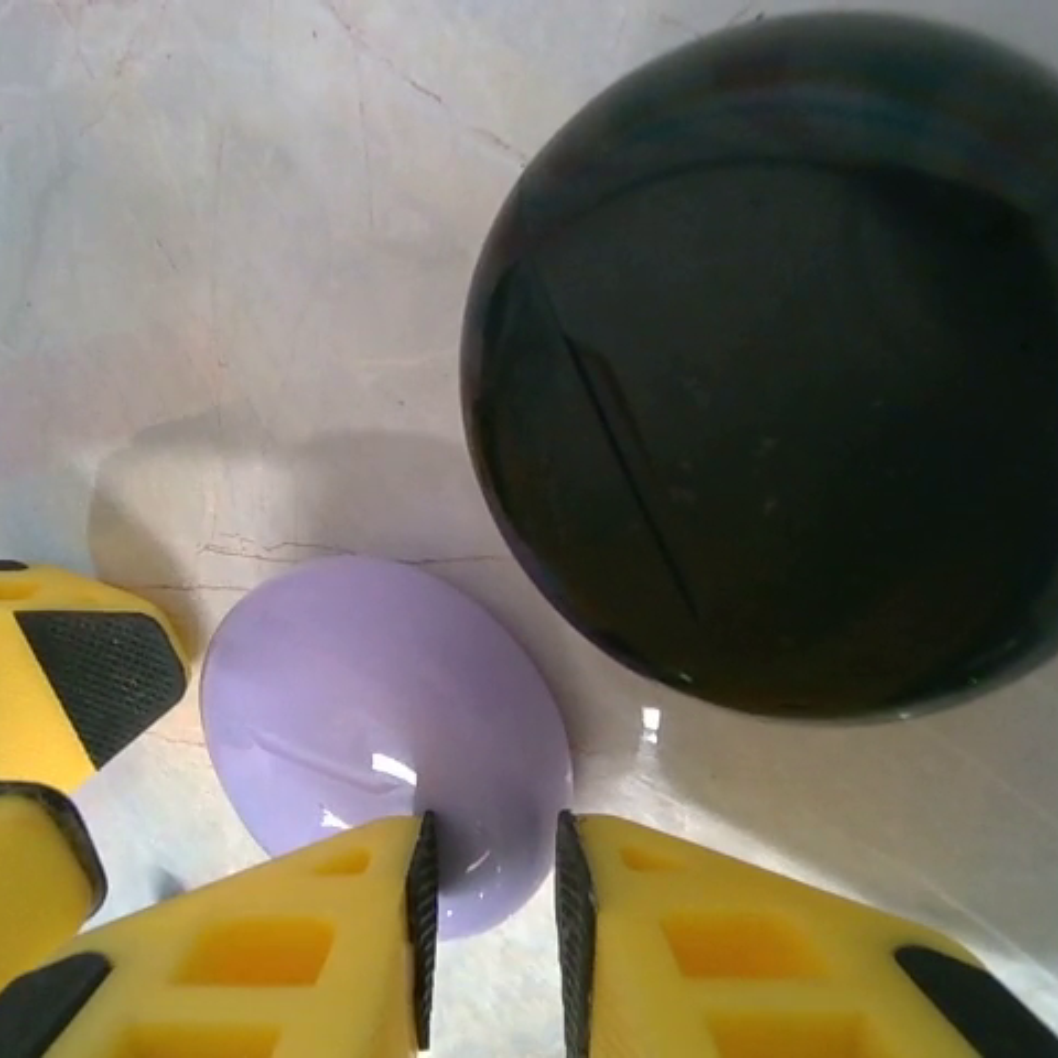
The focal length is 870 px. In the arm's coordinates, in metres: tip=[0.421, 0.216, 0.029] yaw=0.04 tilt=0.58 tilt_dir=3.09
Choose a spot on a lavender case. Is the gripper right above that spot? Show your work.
Lavender case: pixel (371, 717)
Going straight down, the gripper lands at: (502, 850)
Gap right in the picture ≈ -0.015 m
Gap up in the picture ≈ 0.014 m
Picture right, in the arm's axes = (cos(yaw), sin(yaw)) = (cos(0.04), sin(0.04)) = (0.999, 0.040)
Picture up, in the arm's axes = (-sin(yaw), cos(yaw)) = (-0.040, 0.999)
Move = gap right × picture right + gap up × picture up = -0.015 × (0.999, 0.040) + 0.014 × (-0.040, 0.999) = (-0.016, 0.013) m
New position = tip + move = (0.421, 0.216) + (-0.016, 0.013) = (0.405, 0.229) m
Distance to move = √((-0.016)² + 0.013²) = 0.021 m
Lined up (within 0.02 m)? 0.021 ≥ 0.02, so no
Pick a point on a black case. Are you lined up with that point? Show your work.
Black case: pixel (821, 364)
Going straight down, the gripper lands at: (502, 850)
Gap right in the picture ≈ 0.027 m
Gap up in the picture ≈ 0.058 m
Picture right, in the arm's axes = (cos(yaw), sin(yaw)) = (cos(0.04), sin(0.04)) = (0.999, 0.040)
Picture up, in the arm's axes = (-sin(yaw), cos(yaw)) = (-0.040, 0.999)
Move = gap right × picture right + gap up × picture up = 0.027 × (0.999, 0.040) + 0.058 × (-0.040, 0.999) = (0.025, 0.059) m
New position = tip + move = (0.421, 0.216) + (0.025, 0.059) = (0.446, 0.275) m
Distance to move = √(0.025² + 0.059²) = 0.064 m
Lined up (within 0.02 m)? 0.064 ≥ 0.02, so no
